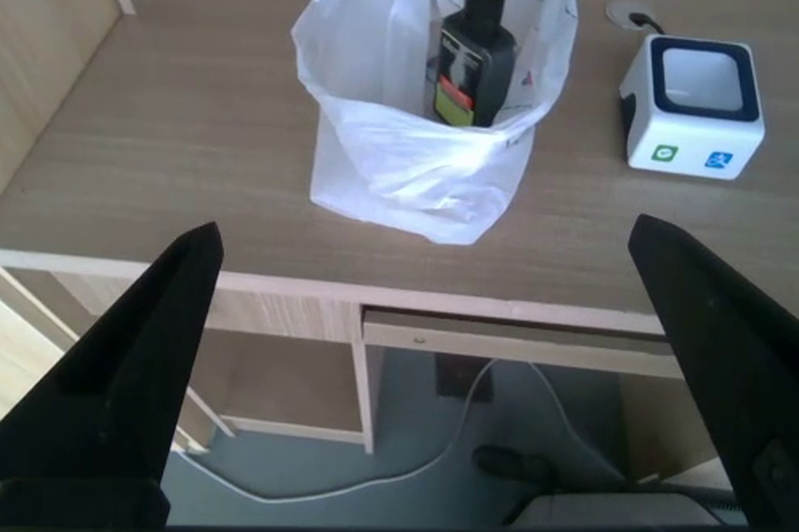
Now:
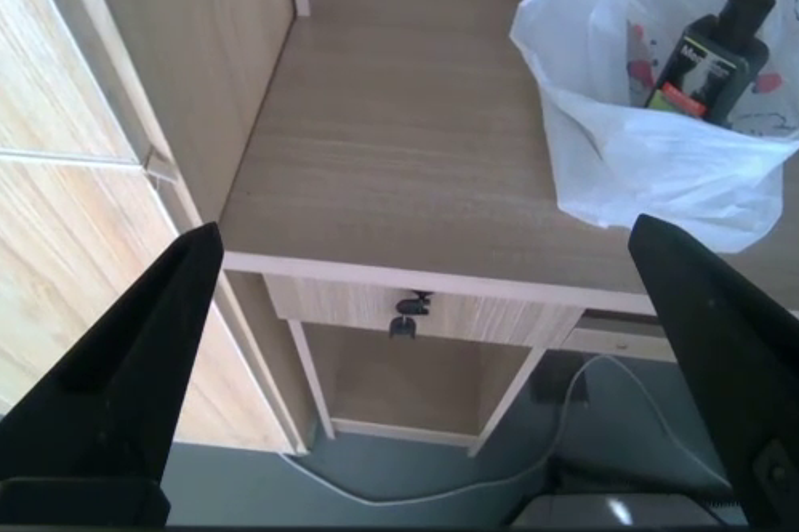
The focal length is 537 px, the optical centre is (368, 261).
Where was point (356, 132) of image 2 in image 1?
[146, 129]
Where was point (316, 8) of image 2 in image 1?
[141, 6]
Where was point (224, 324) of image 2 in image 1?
[23, 319]
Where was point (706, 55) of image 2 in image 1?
[459, 47]
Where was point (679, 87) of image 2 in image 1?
[450, 80]
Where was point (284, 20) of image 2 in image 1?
[106, 17]
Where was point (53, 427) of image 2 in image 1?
on the gripper
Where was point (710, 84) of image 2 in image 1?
[468, 76]
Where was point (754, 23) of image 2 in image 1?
[495, 14]
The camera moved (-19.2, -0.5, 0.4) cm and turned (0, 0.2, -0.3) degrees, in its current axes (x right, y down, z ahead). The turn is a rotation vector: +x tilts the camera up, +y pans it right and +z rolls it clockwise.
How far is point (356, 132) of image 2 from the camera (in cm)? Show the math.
In image 1: (146, 129)
Lens distortion: small
With the camera's turn undone = (146, 129) rotated by (0, -0.2, 0.3) degrees = (144, 128)
Disparity in x = 144 - 356 = -212 px
Pixels from centre = 144 - 368 = -224 px
Depth = (focal length · move right - pixels from centre · move ahead) / disparity = (537 · (-19.2) - (-224) · 0.4) / (-212) = (-10310.4 - (-89.6)) / (-212) = -10220.8 / (-212) = 48.2 cm
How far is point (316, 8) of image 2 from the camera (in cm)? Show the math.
In image 1: (141, 6)
Lens distortion: small
With the camera's turn undone = (141, 6) rotated by (0, -0.2, 0.3) degrees = (140, 4)
Disparity in x = 140 - 316 = -176 px
Pixels from centre = 140 - 368 = -228 px
Depth = (focal length · move right - pixels from centre · move ahead) / disparity = (537 · (-19.2) - (-228) · 0.4) / (-176) = (-10310.4 - (-91.2)) / (-176) = -10219.2 / (-176) = 58.1 cm
